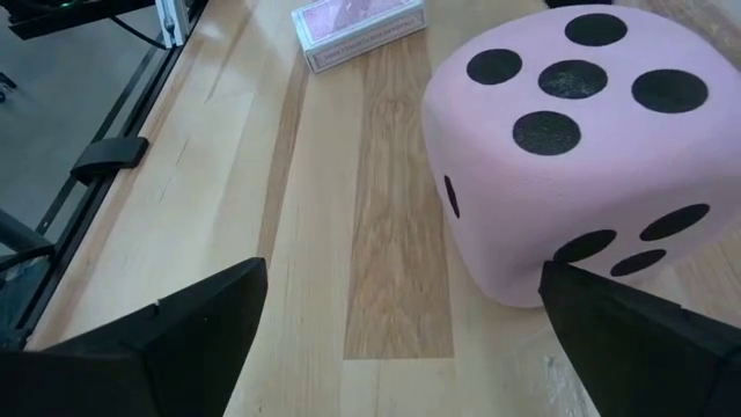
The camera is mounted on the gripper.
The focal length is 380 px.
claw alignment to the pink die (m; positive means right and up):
(0.046, 0.046)
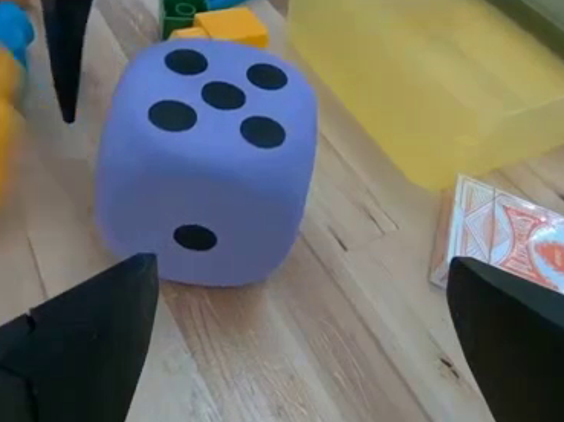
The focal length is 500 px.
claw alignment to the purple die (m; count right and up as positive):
(-0.028, 0.013)
